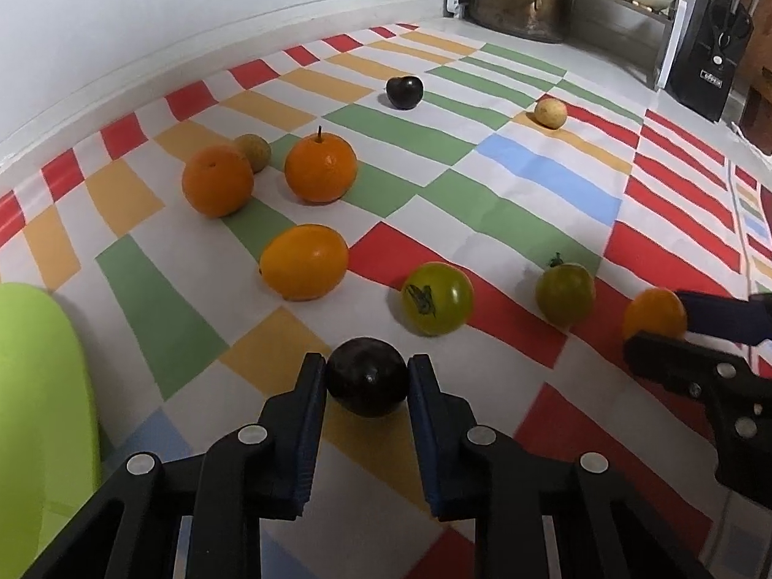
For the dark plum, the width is 1.1 inches.
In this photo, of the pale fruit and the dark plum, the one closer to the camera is the dark plum.
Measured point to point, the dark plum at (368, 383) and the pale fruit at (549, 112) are 10.7 inches apart.
